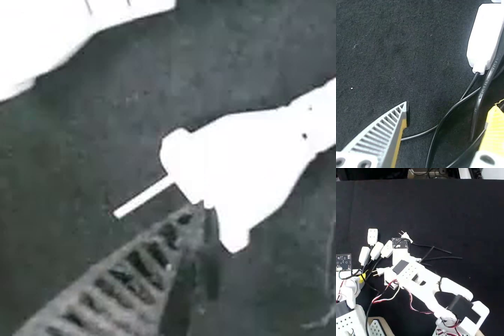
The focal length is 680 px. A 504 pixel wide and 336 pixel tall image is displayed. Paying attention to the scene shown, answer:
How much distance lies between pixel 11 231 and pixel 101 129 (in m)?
0.04

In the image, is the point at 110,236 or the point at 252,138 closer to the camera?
the point at 252,138

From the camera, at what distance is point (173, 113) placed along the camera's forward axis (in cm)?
13.7

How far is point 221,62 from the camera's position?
130 millimetres

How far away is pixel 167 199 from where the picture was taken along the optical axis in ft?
0.48

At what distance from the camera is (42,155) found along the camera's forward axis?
15.0 centimetres

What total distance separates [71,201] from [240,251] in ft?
0.13

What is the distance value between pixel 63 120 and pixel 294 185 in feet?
0.16

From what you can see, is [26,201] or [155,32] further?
[26,201]

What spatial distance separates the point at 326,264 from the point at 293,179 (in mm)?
22

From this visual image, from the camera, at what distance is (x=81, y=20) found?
12.6 centimetres

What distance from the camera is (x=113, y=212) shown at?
15.1 cm

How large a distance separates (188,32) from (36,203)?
0.05 m

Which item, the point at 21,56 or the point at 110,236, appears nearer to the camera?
the point at 21,56

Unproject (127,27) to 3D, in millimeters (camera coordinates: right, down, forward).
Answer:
(-8, -27, 132)

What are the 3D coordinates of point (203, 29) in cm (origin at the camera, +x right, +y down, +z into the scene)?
(0.7, -2.6, 12.8)

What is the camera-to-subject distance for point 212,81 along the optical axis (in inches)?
5.19

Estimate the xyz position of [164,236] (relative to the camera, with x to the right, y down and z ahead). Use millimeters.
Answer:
(-1, 12, 119)

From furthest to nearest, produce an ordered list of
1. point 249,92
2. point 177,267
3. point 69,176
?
point 69,176 → point 249,92 → point 177,267

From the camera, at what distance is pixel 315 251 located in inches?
5.53

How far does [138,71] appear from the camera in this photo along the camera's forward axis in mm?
135

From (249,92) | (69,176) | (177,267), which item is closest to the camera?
(177,267)
